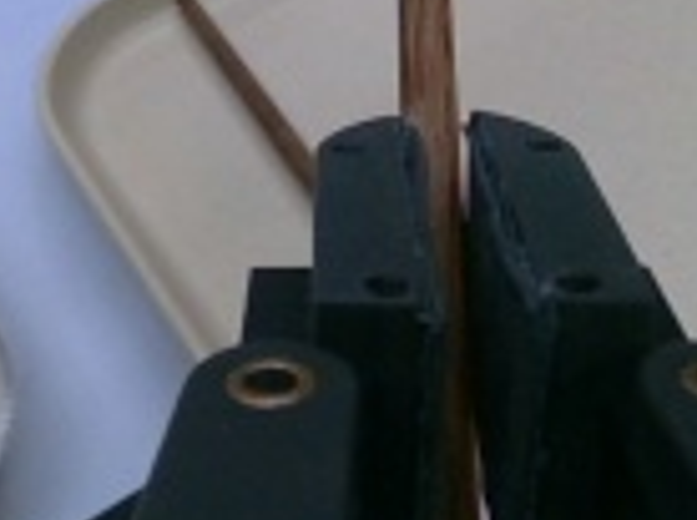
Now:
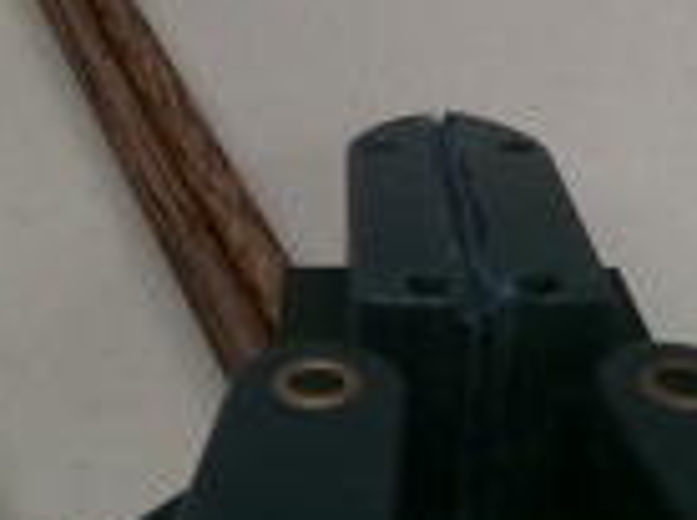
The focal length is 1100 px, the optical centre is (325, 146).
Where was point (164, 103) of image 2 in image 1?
[278, 128]
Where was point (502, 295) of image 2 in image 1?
on the gripper
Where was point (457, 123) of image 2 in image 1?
on the gripper
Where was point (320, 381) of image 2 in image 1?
on the gripper
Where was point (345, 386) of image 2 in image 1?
on the gripper
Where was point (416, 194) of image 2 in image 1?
on the gripper
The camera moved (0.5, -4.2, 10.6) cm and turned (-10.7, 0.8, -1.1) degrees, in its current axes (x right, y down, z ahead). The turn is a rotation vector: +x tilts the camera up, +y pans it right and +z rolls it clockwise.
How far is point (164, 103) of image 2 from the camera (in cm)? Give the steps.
Match in image 1: (278, 128)
Lens distortion: small
Without the rotation = (278, 128) rotated by (10.7, -0.8, 1.1) degrees = (264, -82)
Disparity in y = -82 − 103 = -185 px
Pixels from centre = -82 − 146 = -228 px
Depth = (focal length × move down − pixels from centre × move ahead) / disparity = (1100 × (-4.2) − (-228) × 10.6) / (-185) = (-4620 − (-2416.8)) / (-185) = -2203.2 / (-185) = 11.9 cm
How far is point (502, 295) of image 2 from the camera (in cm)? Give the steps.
Match in image 1: it moves with the camera, so can't triangulate
Estimated depth ≈ 7.5 cm
